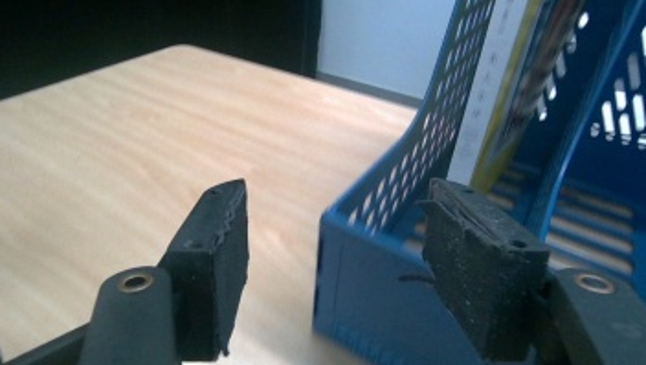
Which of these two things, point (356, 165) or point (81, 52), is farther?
point (81, 52)

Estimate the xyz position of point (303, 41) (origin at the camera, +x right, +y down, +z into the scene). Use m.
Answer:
(-0.072, -0.516, 1.458)

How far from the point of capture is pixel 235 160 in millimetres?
369

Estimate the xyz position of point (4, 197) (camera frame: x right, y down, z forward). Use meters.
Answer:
(-0.258, 0.012, 0.308)

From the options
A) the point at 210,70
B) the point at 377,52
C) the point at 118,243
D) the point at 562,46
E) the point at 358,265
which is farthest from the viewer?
the point at 377,52

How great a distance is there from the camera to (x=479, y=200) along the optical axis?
0.091 metres

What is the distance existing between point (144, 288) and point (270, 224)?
9.39 inches

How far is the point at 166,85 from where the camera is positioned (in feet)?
1.644

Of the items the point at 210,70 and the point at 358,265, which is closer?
the point at 358,265

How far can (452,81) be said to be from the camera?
25.5 cm

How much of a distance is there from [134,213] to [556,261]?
312mm

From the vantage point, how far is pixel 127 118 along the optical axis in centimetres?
42.7

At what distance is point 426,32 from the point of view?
5.582 feet

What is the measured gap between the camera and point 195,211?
83mm

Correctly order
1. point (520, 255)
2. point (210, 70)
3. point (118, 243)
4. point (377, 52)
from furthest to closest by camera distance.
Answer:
point (377, 52) → point (210, 70) → point (118, 243) → point (520, 255)

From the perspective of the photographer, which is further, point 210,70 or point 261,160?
point 210,70

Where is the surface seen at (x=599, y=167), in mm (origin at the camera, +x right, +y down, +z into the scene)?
(235, -13, 350)

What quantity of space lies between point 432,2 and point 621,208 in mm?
1506

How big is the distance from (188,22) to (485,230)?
1681 millimetres

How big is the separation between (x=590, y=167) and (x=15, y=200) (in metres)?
0.480

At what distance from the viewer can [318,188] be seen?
13.46 inches

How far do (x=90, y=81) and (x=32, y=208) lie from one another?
26.3 cm

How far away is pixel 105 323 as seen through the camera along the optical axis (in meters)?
0.055
